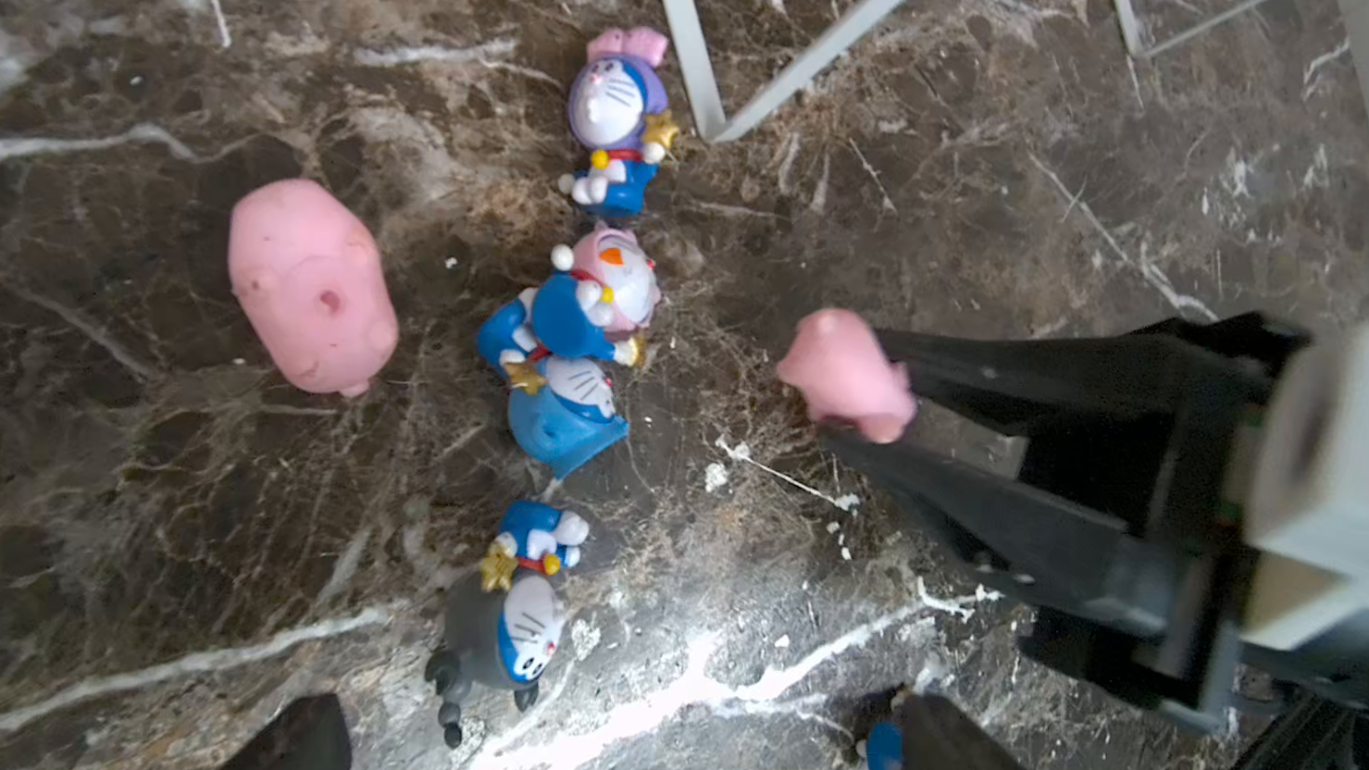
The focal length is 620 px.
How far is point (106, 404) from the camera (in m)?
0.14
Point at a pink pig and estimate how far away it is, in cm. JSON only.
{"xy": [307, 283], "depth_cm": 13.8}
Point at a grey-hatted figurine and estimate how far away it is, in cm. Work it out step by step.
Pixel: (505, 626)
Opposite edges: (442, 645), (539, 674)
Span in pixels = √((539 - 442)² + (674 - 645)²) = 101 px
Real span ≈ 2.4 cm
Depth = focal length · real span / span in pixels = 620 · 2.4 / 101 = 14.7 cm
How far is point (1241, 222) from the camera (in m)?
0.36
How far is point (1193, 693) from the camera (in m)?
0.15
